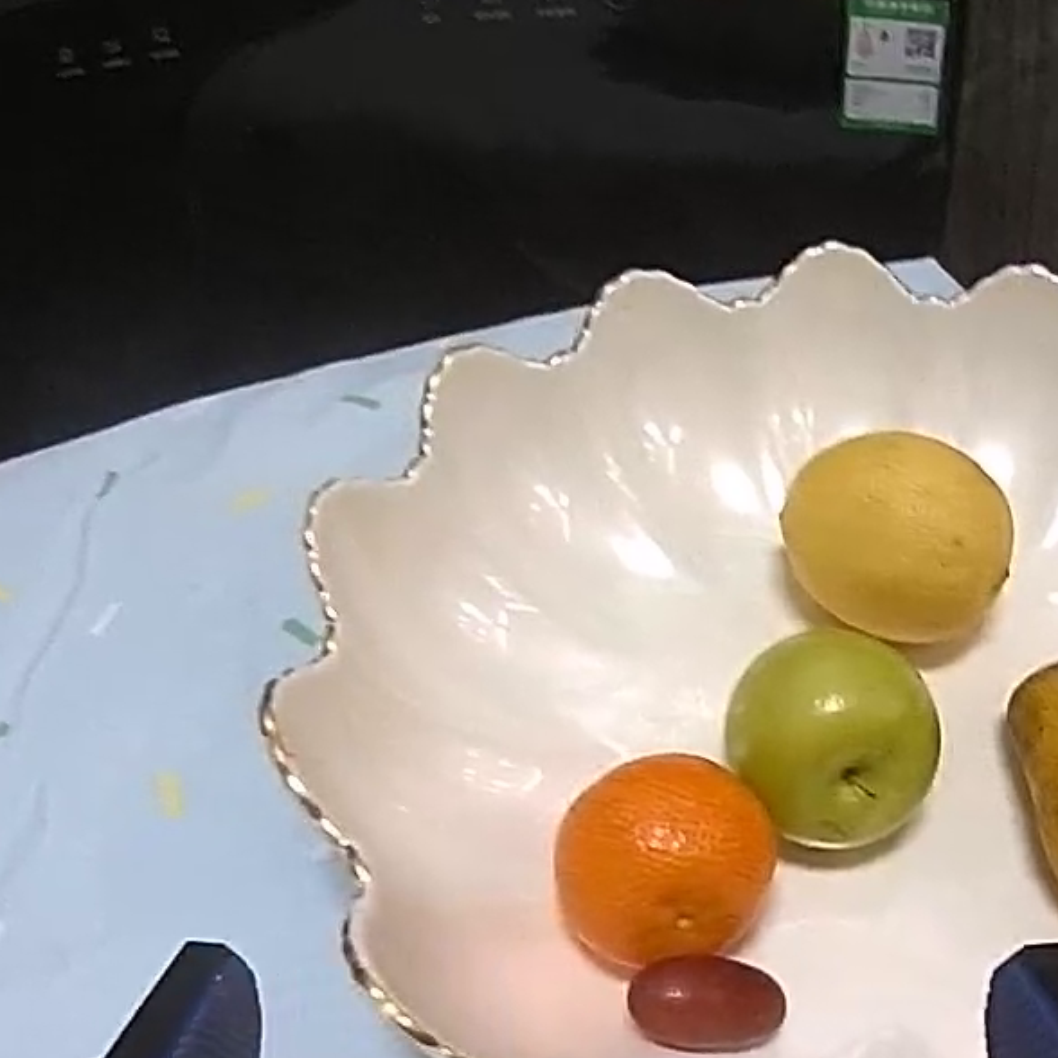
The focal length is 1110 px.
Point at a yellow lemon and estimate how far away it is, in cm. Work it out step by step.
Position in the image: (893, 535)
Opposite edges: (785, 496), (1007, 575)
Apparent size = √((1007 - 785)² + (575 - 496)²) = 236 px
True size ≈ 5.9 cm
Depth = focal length × true size / apparent size = 1110 × 5.9 / 236 = 27.8 cm
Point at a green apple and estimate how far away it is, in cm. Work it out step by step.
Position in the image: (830, 738)
Opposite edges: (771, 648), (902, 830)
Apparent size = √((902 - 771)² + (830 - 648)²) = 224 px
True size ≈ 4.9 cm
Depth = focal length × true size / apparent size = 1110 × 4.9 / 224 = 24.3 cm
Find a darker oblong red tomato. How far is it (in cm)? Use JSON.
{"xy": [704, 999], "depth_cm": 20.7}
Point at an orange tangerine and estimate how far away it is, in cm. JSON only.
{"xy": [664, 855], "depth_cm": 21.0}
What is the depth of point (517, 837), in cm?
24.9
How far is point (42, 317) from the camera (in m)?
0.55
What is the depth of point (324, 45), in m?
0.43
